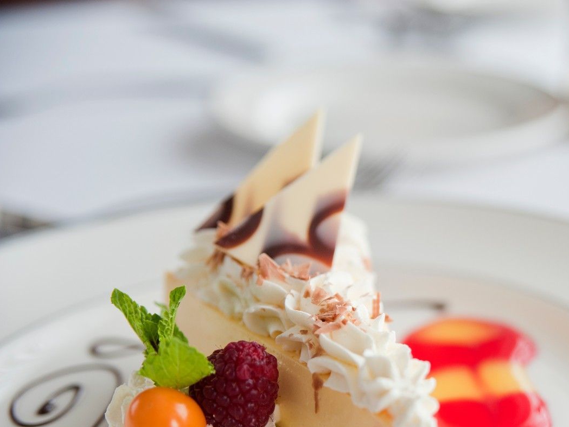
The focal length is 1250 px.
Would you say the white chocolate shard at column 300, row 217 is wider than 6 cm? No
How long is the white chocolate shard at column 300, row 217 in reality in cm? 4.7 cm
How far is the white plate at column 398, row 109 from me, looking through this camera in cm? 55.0 cm
